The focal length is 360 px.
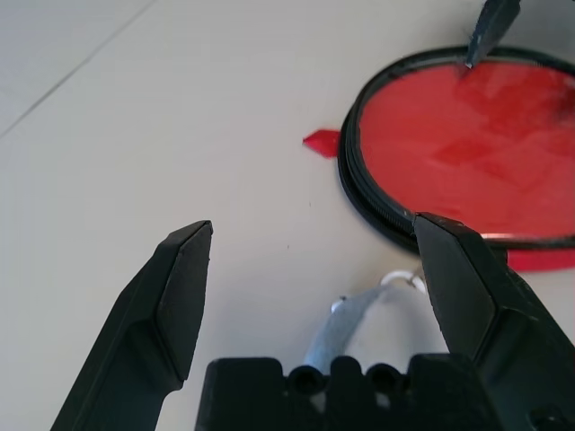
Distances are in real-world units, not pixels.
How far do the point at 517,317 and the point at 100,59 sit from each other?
16.51 inches

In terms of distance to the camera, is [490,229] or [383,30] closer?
[490,229]

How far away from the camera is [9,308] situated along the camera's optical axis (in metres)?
0.235

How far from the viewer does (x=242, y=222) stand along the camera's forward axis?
0.799 feet

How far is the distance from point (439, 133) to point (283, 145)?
0.368 ft

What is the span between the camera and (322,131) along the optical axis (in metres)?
0.274

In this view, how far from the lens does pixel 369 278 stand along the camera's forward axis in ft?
0.697

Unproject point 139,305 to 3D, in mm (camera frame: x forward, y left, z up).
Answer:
(81, 34, -20)

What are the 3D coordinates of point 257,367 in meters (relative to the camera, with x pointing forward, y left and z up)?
(0.065, 0.006, -0.027)

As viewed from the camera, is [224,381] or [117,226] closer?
[224,381]

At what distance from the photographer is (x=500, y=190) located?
0.219 metres

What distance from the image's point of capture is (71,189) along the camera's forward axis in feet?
0.920

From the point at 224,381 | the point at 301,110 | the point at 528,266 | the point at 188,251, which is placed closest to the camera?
the point at 224,381

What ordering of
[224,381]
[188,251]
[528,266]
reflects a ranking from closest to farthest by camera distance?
[224,381] → [188,251] → [528,266]

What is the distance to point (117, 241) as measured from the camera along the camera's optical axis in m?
0.250

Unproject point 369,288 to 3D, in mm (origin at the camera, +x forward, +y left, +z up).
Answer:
(209, -48, -42)

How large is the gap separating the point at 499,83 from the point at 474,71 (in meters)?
0.021

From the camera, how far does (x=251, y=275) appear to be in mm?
224

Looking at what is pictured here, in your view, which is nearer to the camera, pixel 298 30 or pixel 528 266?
pixel 528 266

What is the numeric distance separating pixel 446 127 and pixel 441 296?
0.593 ft

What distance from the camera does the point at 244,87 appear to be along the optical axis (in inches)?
12.24

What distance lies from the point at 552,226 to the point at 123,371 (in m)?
0.228

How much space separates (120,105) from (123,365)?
1.009 ft
